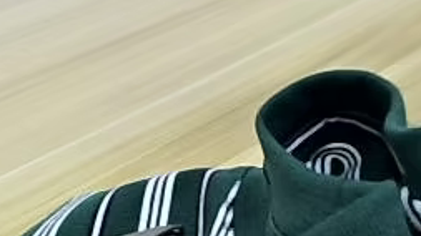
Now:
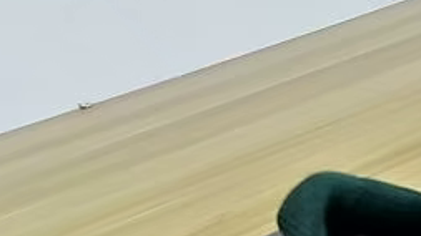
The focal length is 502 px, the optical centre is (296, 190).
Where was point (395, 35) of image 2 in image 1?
out of view
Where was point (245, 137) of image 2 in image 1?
out of view
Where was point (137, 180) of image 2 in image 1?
out of view
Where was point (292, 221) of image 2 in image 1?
on the gripper
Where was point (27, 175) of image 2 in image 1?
out of view
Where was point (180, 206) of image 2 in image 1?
out of view
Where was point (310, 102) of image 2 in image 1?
out of view
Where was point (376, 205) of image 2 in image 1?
on the gripper
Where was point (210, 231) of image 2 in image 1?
out of view
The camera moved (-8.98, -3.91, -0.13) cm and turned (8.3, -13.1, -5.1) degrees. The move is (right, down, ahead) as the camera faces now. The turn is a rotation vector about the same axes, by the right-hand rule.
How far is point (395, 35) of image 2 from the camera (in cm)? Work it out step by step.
In image 1: out of view, so can't triangulate
Depth ≈ 67.9 cm
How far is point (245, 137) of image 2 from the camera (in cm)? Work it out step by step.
In image 1: out of view, so can't triangulate
Depth ≈ 49.4 cm
